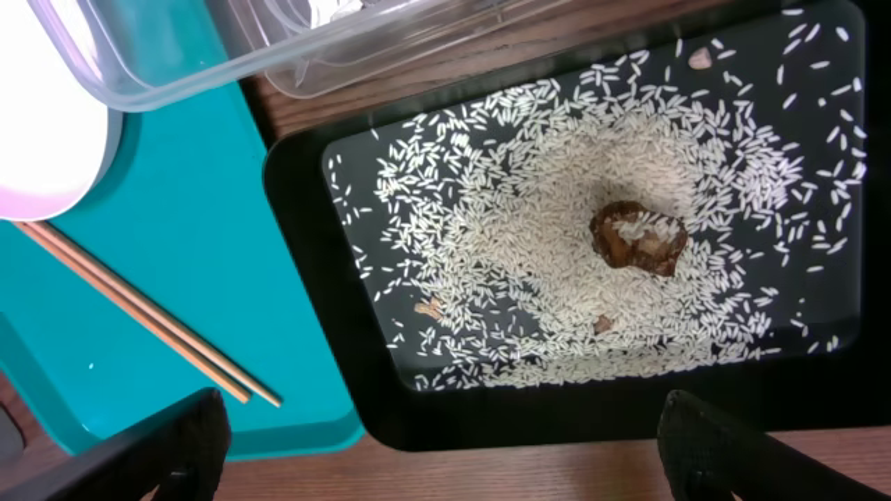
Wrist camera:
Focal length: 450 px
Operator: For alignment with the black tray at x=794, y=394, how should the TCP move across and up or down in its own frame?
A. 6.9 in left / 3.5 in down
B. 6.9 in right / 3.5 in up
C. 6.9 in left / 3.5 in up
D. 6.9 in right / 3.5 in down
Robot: D
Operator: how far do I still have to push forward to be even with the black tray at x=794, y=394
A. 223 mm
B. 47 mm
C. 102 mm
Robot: C
